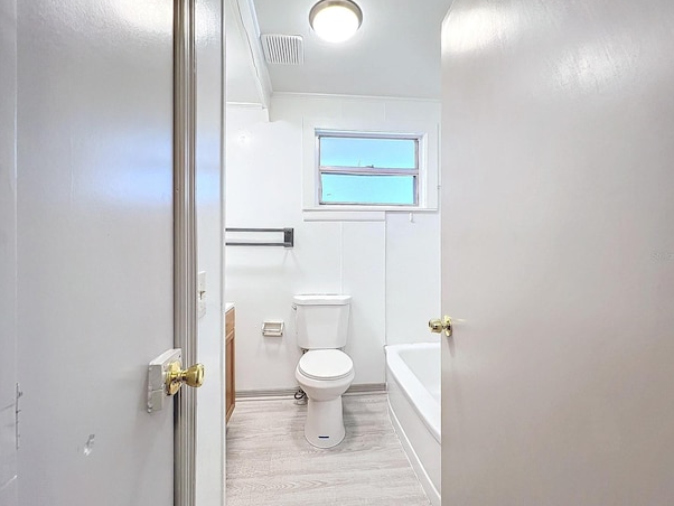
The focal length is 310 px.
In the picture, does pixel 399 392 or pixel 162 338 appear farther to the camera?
pixel 399 392

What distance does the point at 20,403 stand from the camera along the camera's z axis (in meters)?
0.30

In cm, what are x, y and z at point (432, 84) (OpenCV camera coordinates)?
(69, -121, 221)

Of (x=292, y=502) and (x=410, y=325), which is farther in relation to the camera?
(x=410, y=325)

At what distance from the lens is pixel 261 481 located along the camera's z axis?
153 centimetres

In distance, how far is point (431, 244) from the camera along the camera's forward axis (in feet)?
8.05

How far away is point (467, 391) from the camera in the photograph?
36.4 inches

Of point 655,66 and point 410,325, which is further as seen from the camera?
point 410,325

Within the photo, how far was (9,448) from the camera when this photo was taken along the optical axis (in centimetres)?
27

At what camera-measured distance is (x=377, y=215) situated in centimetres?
240

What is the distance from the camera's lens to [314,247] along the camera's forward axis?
7.79 ft

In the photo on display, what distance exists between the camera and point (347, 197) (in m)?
2.48

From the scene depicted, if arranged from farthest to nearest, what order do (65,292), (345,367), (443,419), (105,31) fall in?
(345,367) → (443,419) → (105,31) → (65,292)

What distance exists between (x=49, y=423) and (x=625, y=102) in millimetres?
892

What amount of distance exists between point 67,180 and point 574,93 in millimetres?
808

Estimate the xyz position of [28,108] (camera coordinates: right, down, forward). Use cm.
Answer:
(-33, -15, 32)

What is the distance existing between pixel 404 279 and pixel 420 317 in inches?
13.0

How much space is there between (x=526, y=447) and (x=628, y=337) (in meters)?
0.36

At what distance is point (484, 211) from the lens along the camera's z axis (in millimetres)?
854

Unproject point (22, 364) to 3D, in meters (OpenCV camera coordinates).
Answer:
(-0.32, 0.11, 0.31)

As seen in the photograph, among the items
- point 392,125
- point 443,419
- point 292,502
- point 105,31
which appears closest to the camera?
point 105,31

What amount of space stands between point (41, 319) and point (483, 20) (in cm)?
113

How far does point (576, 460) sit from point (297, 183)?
7.09ft
